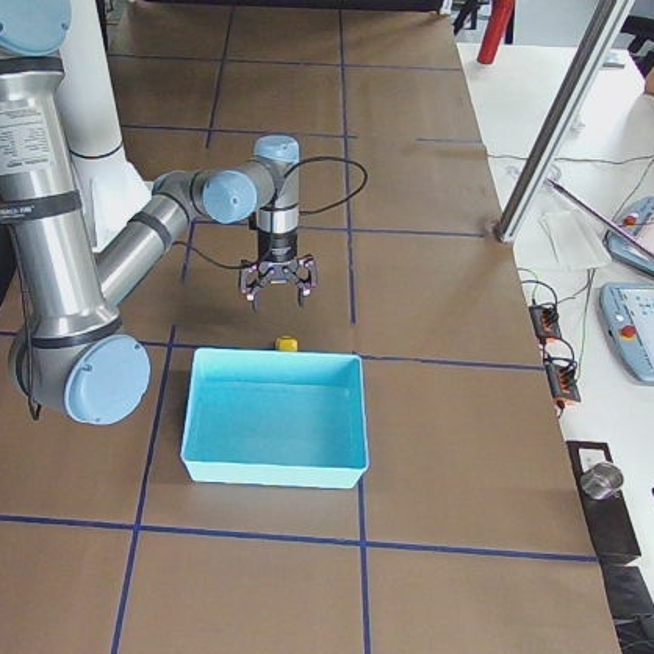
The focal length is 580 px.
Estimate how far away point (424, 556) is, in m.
0.994
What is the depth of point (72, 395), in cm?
69.2
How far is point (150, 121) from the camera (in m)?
1.733
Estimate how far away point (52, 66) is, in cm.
59.7
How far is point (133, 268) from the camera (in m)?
0.903
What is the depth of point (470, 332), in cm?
127.5
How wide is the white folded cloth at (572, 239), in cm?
17.4
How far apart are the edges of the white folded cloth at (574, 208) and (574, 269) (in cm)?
21.9
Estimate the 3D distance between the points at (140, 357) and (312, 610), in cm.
52.3
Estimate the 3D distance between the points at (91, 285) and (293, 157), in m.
0.444
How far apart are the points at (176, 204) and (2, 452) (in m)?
0.581
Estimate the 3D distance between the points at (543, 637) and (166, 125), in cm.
156.9
